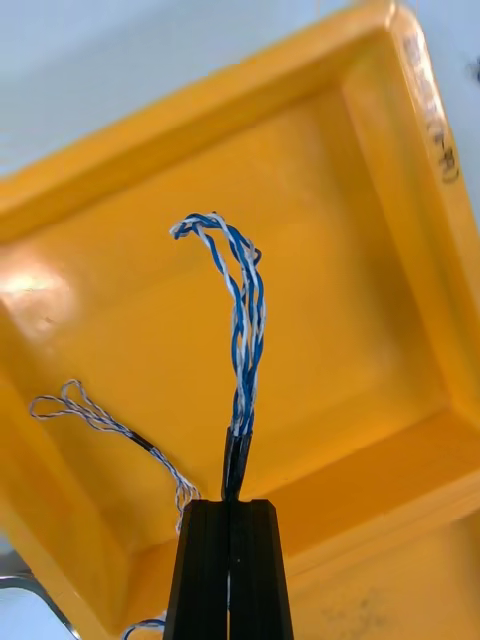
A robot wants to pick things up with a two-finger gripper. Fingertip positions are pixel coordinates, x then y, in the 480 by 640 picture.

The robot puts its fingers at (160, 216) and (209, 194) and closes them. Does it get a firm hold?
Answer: No

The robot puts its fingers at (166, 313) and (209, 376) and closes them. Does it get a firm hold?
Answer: No

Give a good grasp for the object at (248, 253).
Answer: [[208, 377], [266, 358]]

